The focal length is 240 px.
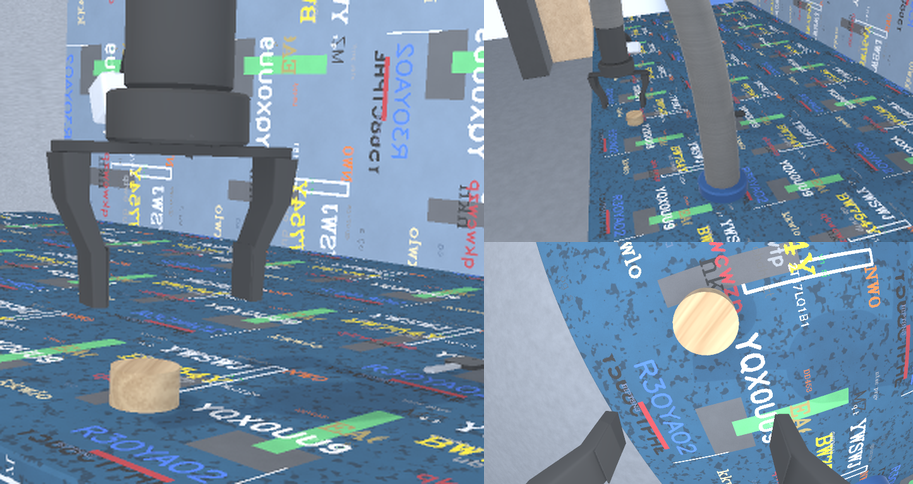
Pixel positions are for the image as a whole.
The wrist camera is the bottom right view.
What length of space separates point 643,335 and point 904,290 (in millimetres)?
213

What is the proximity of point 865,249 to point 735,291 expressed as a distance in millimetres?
105

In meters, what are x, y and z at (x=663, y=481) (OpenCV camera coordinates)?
(-0.041, 0.130, 0.239)

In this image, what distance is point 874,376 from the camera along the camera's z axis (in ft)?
0.560

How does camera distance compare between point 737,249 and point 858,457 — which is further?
point 858,457

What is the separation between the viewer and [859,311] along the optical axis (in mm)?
149

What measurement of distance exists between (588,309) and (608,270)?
0.034 m

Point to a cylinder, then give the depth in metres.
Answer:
[706, 321], 0.140 metres

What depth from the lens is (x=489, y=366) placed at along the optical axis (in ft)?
3.946

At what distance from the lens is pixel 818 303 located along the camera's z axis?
0.150 m

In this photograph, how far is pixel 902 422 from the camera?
0.628ft

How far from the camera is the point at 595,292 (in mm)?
158

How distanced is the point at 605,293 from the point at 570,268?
0.117 feet

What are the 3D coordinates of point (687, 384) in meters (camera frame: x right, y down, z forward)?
(-0.008, 0.017, 0.185)

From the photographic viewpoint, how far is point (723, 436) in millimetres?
205

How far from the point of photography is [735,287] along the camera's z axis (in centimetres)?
15.1
